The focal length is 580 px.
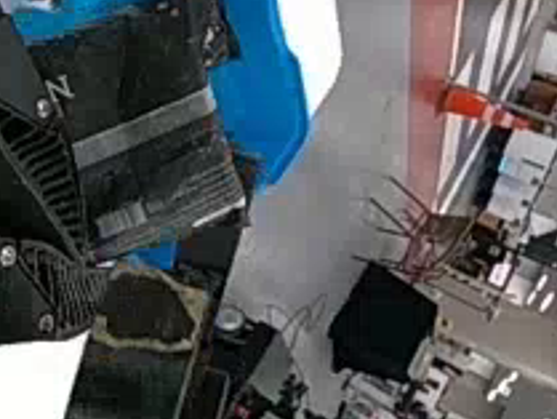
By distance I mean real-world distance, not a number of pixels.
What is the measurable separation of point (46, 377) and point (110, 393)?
0.43 meters

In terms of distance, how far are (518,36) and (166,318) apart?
7543mm

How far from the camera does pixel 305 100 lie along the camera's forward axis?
0.58 metres

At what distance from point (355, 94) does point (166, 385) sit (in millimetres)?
3179

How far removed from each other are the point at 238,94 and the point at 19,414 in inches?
13.80

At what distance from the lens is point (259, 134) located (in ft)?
2.02

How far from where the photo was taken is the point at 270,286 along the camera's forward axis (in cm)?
330.8

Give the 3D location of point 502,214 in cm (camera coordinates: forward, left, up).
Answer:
(902.0, -355.5, -8.3)

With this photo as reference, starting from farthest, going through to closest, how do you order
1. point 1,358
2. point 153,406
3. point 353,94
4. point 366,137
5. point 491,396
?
1. point 491,396
2. point 366,137
3. point 353,94
4. point 1,358
5. point 153,406

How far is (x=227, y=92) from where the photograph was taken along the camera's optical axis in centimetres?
56.5

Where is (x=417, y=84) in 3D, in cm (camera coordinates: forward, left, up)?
(412.6, -100.3, 90.8)

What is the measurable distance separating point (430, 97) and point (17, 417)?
4466 millimetres

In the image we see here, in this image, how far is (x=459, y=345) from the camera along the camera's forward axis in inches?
312.70

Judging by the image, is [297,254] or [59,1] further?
[297,254]

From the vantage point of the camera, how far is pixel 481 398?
8221mm

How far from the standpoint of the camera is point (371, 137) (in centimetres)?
376.6

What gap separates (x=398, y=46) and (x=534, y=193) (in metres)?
6.24

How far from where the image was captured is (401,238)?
5576mm

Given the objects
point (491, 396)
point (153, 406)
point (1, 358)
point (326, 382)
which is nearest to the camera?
point (153, 406)

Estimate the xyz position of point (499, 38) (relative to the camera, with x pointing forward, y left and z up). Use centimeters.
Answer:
(584.0, -228.6, 176.6)

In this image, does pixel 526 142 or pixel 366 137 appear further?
pixel 526 142

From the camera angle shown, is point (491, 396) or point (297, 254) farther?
point (491, 396)

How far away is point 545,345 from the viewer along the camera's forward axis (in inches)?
291.94
